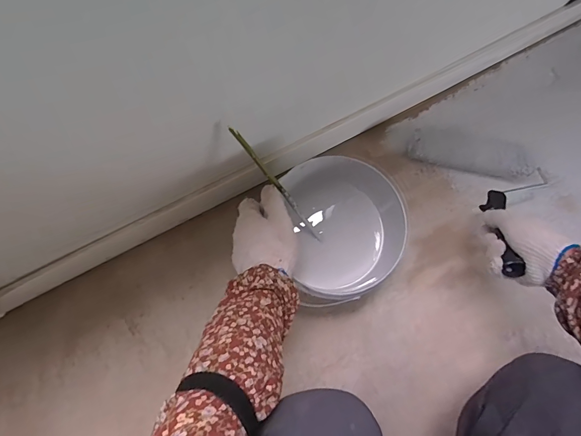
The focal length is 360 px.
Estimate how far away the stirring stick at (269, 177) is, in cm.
51.1
